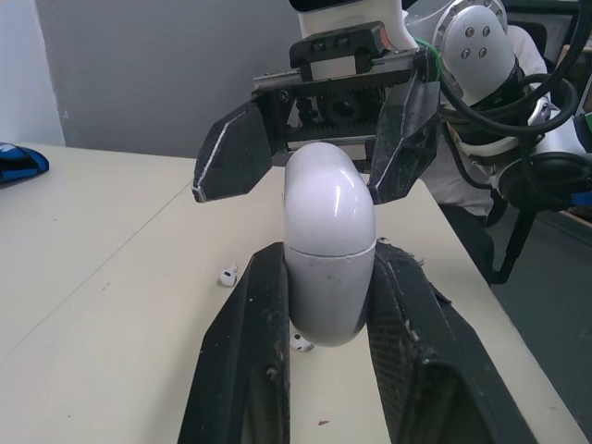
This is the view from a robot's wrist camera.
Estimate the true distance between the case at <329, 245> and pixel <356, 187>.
15 millimeters
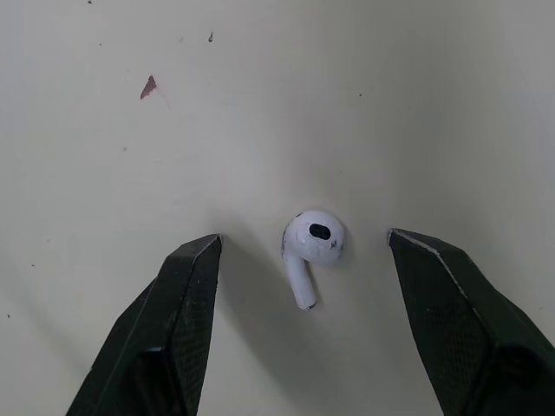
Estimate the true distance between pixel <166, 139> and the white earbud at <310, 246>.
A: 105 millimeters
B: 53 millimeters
B
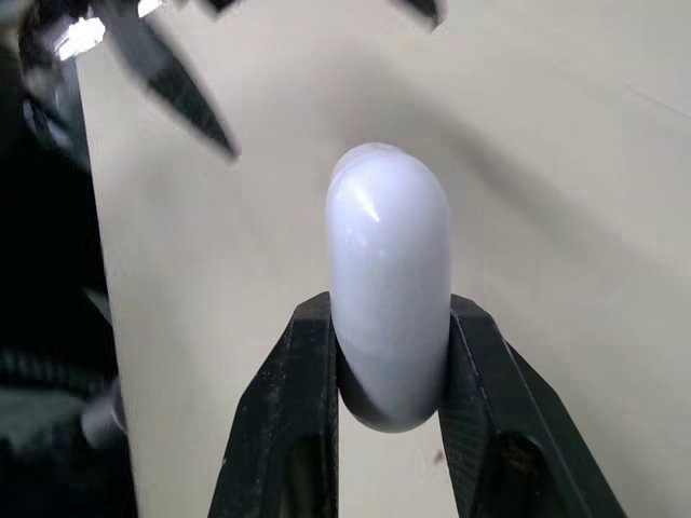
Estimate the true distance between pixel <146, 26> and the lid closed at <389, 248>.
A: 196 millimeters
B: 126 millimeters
B
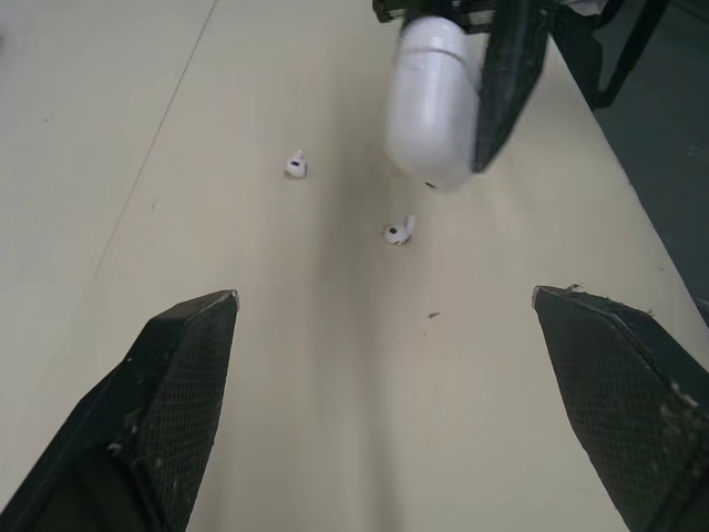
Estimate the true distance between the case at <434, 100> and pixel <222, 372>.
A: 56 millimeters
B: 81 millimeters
B
